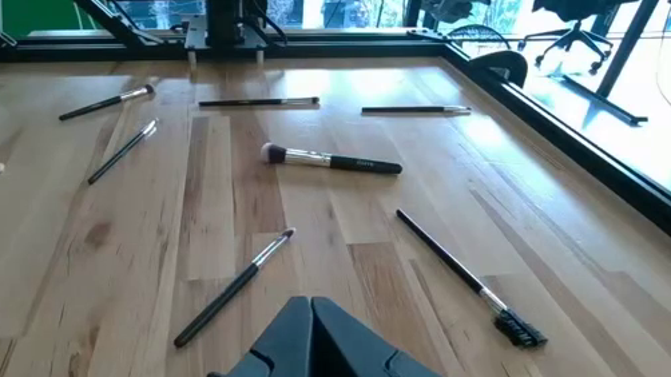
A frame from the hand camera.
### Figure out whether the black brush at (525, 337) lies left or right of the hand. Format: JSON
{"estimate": "right"}

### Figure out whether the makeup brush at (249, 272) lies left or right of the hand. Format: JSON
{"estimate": "left"}

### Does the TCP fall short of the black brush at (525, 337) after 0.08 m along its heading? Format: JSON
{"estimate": true}

